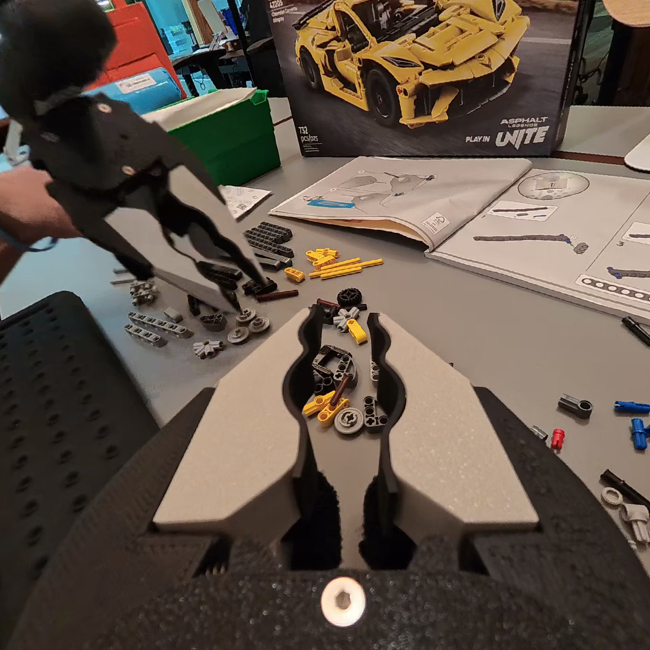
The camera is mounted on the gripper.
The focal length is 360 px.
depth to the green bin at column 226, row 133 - 555 mm
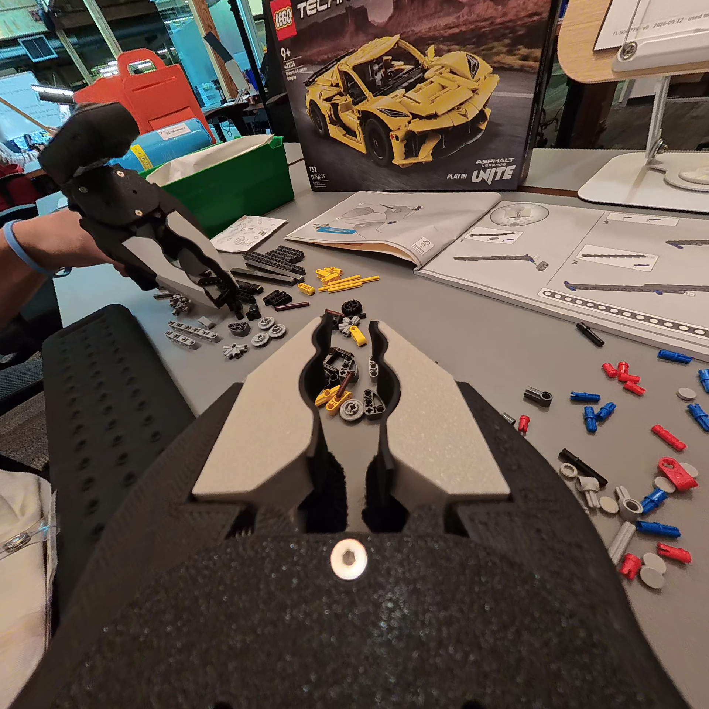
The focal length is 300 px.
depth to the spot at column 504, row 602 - 45 mm
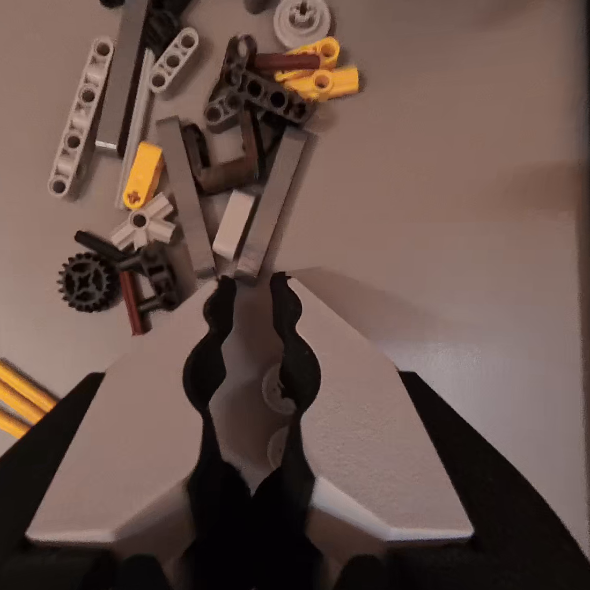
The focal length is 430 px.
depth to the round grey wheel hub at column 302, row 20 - 153 mm
